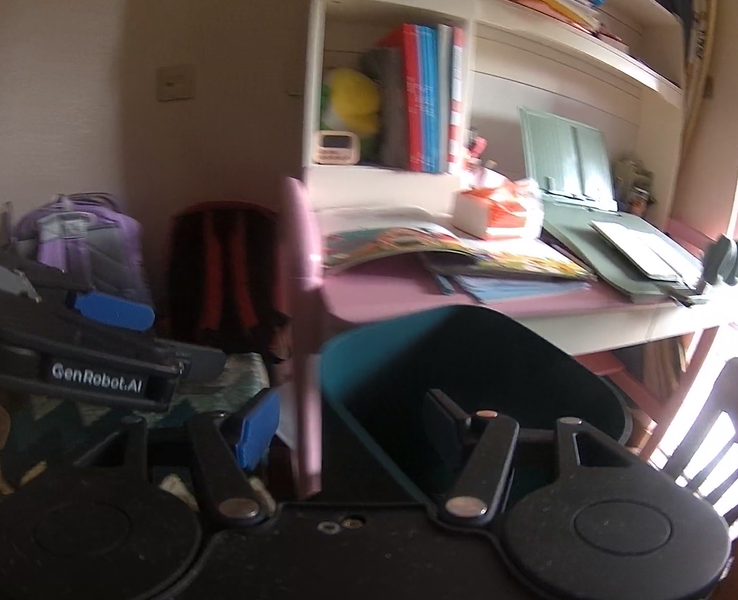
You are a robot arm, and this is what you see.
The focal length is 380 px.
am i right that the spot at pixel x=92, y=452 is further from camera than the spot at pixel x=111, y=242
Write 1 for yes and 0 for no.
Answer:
0
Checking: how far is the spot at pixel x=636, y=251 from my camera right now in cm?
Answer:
55.4 cm
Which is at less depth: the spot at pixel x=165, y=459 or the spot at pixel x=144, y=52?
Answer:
The spot at pixel x=165, y=459
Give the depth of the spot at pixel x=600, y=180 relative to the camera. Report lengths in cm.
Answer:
83.1 cm
